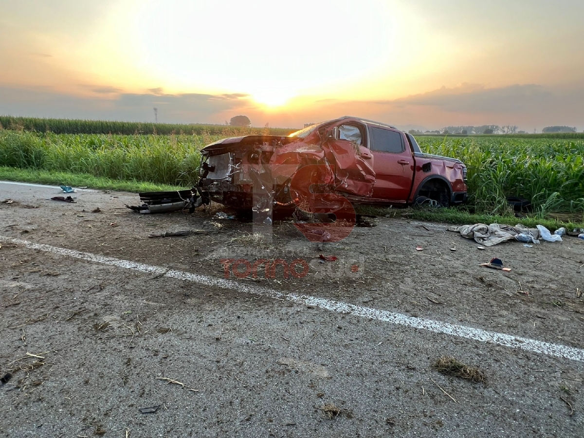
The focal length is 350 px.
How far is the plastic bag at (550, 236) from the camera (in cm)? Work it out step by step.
Opposite edges: (536, 227), (564, 231)
True size ≈ 44.7 cm
Apparent size = √((564 - 536)² + (231 - 227)²) = 28 px
Distance = focal length × true size / apparent size = 350 × 44.7 / 28 = 558.8 cm
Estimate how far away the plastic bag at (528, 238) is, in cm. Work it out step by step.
Opposite edges: (514, 237), (538, 240)
True size ≈ 37.0 cm
Apparent size = √((538 - 514)² + (240 - 237)²) = 24 px
Distance = focal length × true size / apparent size = 350 × 37.0 / 24 = 539.6 cm
